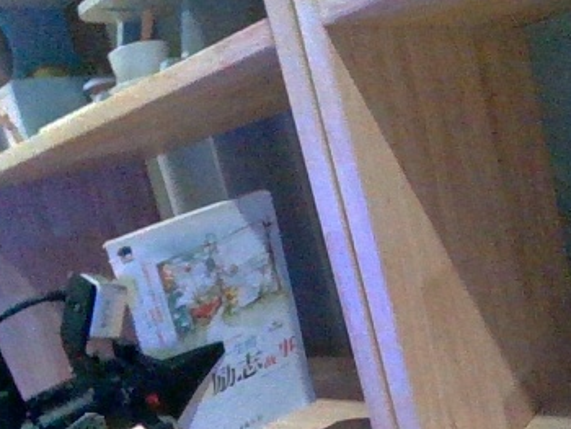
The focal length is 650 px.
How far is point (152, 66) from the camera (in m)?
0.575
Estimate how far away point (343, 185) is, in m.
0.387
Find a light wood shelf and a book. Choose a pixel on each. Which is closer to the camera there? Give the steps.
Light wood shelf: at (413, 384), depth ≈ 40.7 cm
Book: at (216, 327), depth ≈ 49.9 cm
Comparison: 40.7 < 49.9
Closer to the camera: light wood shelf
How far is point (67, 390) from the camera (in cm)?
42.8
